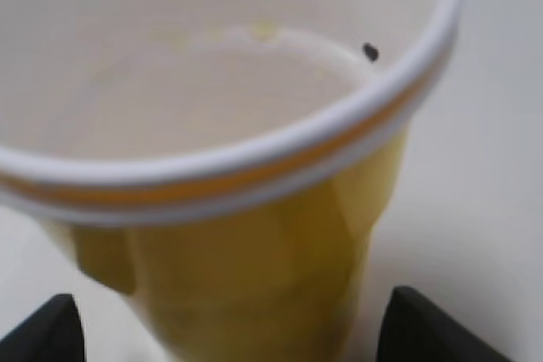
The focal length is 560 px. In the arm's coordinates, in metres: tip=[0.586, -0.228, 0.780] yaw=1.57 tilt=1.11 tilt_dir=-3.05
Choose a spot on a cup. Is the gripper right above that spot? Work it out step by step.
Cup: at (196, 126)
Where the gripper would land: (237, 350)
Error right in the image ~ 0.001 m
Error up in the image ~ 0.024 m
Image right, in the arm's axes = (cos(yaw), sin(yaw)) = (cos(1.57), sin(1.57)) = (0.001, 1.000)
Image up, in the arm's axes = (-sin(yaw), cos(yaw)) = (-1.000, 0.001)
Move = error right * image right + error up * image up = 0.001 * (0.001, 1.000) + 0.024 * (-1.000, 0.001) = (-0.024, 0.001) m
Target = tip + move = (0.586, -0.228) + (-0.024, 0.001) = (0.562, -0.227) m
Length of the move = sqrt((-0.024)**2 + 0.001**2) = 0.024 m
Lined up (within 0.02 m)? 0.024 >= 0.02, so no
